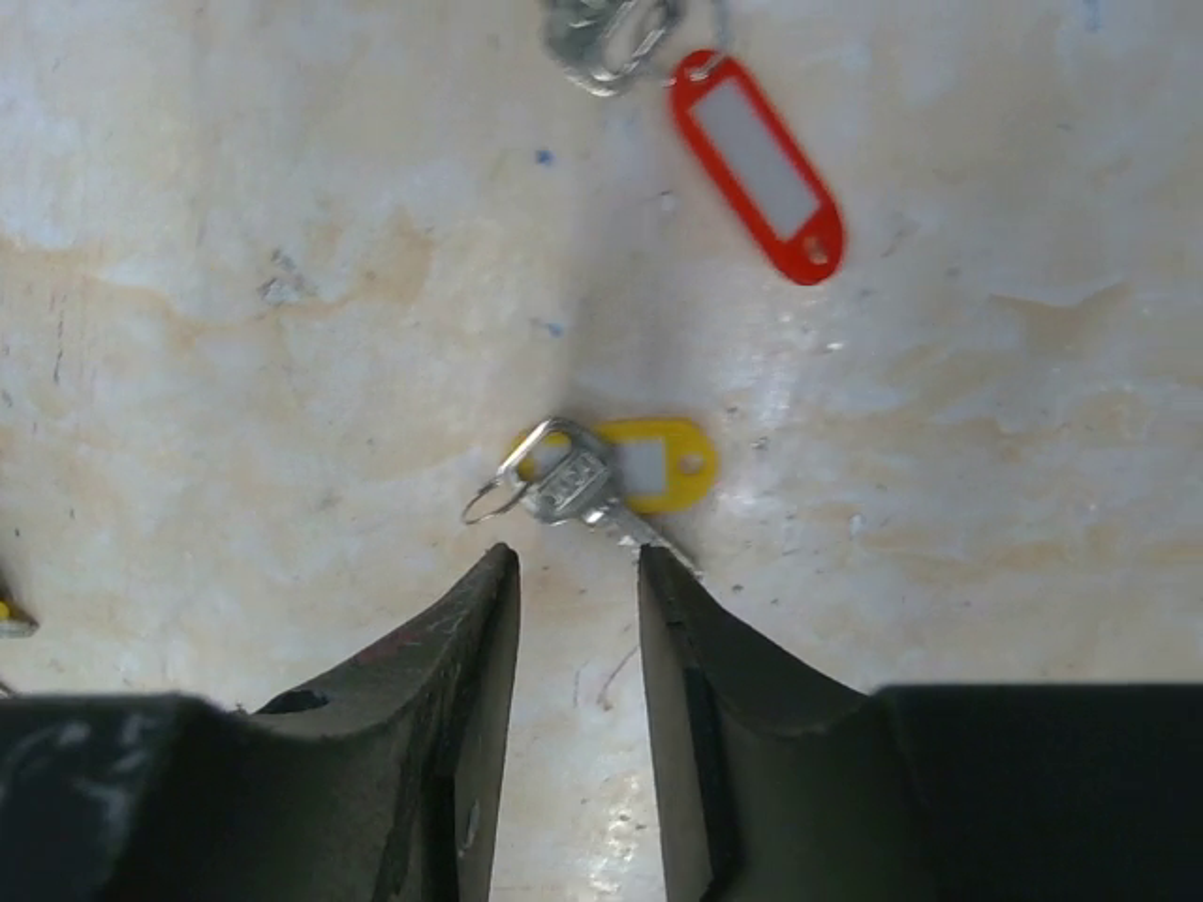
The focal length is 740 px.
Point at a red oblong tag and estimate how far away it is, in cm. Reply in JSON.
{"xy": [728, 123], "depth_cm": 13.4}
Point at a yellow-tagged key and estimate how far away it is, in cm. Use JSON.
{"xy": [666, 461], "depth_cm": 16.8}
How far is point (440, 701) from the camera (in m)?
0.07
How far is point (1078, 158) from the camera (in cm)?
14.2
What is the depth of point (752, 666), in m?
0.08
